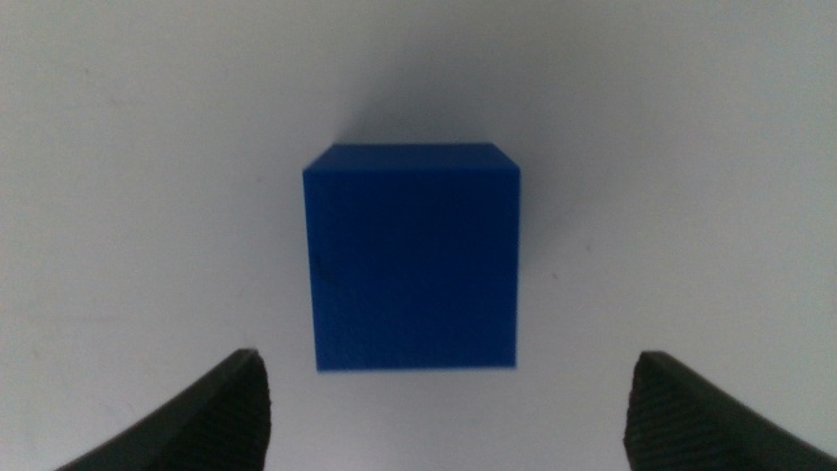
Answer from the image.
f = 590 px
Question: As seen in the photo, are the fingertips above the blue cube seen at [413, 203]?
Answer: No.

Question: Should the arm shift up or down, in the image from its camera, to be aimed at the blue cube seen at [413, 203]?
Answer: Up.

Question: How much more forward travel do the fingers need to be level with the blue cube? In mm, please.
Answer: 23 millimetres.

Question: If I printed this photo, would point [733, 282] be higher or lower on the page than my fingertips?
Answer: Higher.

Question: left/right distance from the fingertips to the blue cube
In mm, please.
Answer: Left 7 millimetres.

